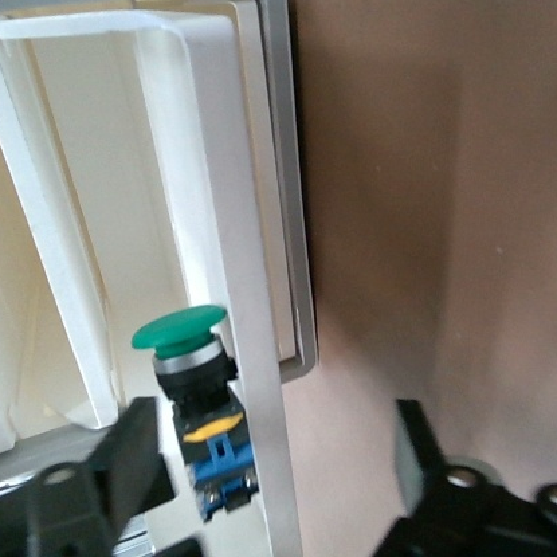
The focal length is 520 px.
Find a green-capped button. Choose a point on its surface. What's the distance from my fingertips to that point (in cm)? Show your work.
Where the fingertips would meet: at (274, 437), depth ≈ 16.4 cm
Green-capped button: at (191, 376), depth ≈ 20.8 cm
Ahead = object depth - fingertip depth = 20.8 - 16.4 = 4.4 cm
Right of the fingertips ≈ -3.6 cm
Down from the fingertips ≈ -0.8 cm
Straight-line distance = √(ahead² + right² + down²) = √(4.4² + (-3.6)² + (-0.8)²) = 5.7 cm
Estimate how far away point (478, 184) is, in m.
0.176
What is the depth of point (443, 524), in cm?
9.0
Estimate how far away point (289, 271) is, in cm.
36.1
